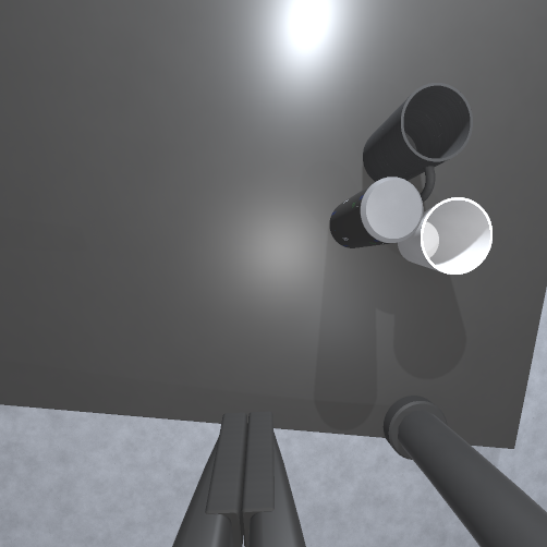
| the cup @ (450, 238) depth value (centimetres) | 40.6 |
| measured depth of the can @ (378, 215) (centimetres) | 29.5 |
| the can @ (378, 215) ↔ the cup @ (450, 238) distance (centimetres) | 17.8 |
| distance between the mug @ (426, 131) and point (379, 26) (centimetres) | 16.1 |
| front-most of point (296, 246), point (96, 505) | point (296, 246) |
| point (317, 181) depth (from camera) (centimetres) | 41.2 |
